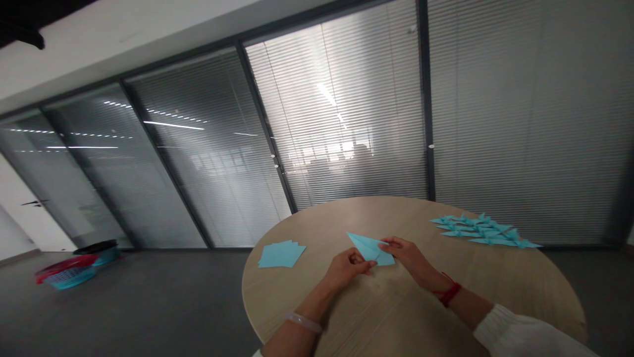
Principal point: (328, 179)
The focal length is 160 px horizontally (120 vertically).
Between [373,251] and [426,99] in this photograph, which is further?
[426,99]

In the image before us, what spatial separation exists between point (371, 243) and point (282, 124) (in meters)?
1.19

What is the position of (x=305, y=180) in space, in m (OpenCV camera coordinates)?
(-0.198, 0.014, 1.348)

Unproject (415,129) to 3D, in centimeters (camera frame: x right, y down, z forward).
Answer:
(58.0, -44.3, 105.7)

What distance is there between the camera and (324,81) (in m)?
1.03

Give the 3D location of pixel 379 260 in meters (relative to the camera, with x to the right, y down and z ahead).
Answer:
(0.121, 0.253, 0.371)

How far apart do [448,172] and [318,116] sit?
1046 mm

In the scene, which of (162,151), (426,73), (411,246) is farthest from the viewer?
(162,151)

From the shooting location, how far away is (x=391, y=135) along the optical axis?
3.556 ft

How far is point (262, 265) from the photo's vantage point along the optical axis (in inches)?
18.83

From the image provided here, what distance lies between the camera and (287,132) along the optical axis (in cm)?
120.4

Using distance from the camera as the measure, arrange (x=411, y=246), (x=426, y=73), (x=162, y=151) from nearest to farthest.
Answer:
(x=411, y=246), (x=426, y=73), (x=162, y=151)

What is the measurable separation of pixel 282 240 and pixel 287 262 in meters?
0.16

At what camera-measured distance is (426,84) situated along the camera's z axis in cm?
92.0

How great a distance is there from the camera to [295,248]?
0.55 metres

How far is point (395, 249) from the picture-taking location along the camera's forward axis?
0.35 meters

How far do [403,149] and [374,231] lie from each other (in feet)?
2.68

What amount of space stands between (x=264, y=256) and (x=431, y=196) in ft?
3.84

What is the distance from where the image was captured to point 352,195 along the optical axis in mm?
1242

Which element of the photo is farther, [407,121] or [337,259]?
[407,121]

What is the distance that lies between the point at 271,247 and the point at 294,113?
1.11 meters

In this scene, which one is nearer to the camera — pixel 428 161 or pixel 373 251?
pixel 373 251

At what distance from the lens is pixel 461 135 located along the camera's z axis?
1.03m
